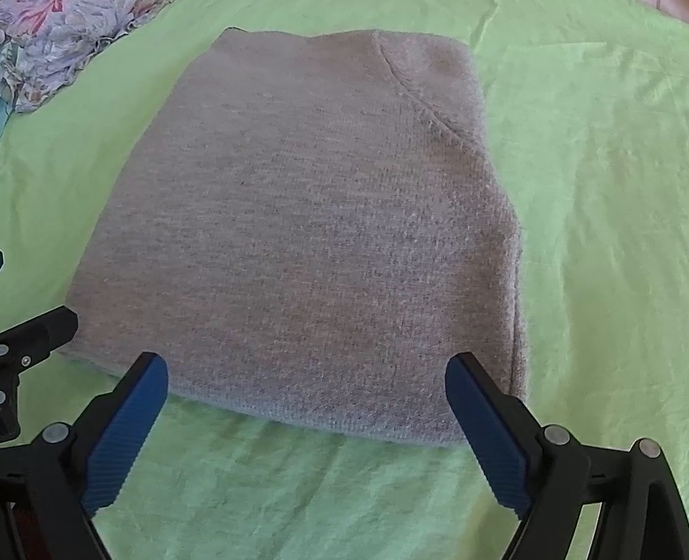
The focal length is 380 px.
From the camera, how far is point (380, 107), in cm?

21.5 cm.

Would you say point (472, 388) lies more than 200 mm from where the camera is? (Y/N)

N

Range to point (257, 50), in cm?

Somewhere near 28.2 cm.

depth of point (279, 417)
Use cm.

That's 15.5 cm.

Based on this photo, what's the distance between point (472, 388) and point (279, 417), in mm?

Somewhere around 89 mm.

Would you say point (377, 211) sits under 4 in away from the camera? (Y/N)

N

